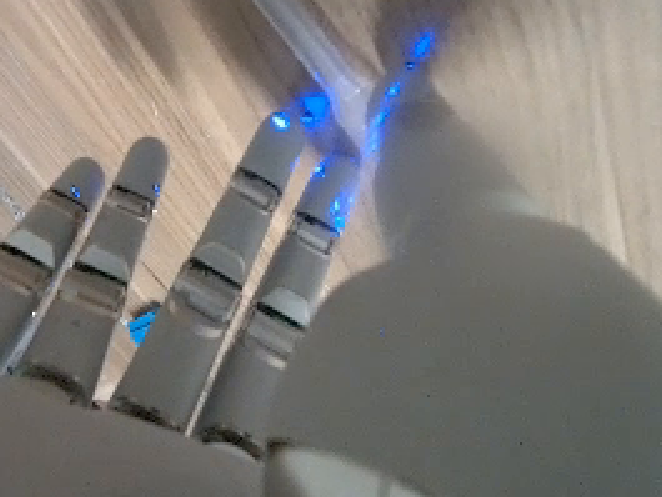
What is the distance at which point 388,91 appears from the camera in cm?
15.1

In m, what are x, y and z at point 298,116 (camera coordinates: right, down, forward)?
(-0.011, -0.036, 0.169)

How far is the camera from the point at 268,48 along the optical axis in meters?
0.157

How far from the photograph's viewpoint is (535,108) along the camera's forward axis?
140 mm

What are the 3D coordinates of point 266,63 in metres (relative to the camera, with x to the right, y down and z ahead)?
(-0.019, -0.048, 0.161)

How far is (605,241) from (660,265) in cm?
1.2

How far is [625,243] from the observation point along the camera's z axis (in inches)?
6.20

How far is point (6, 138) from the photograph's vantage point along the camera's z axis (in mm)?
285

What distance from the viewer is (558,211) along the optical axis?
0.158m

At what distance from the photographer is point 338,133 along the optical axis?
0.169 meters

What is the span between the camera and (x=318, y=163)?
0.573 ft

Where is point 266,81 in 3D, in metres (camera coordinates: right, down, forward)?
(-0.020, -0.045, 0.166)

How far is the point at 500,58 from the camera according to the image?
0.133 meters

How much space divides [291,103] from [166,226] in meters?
0.126
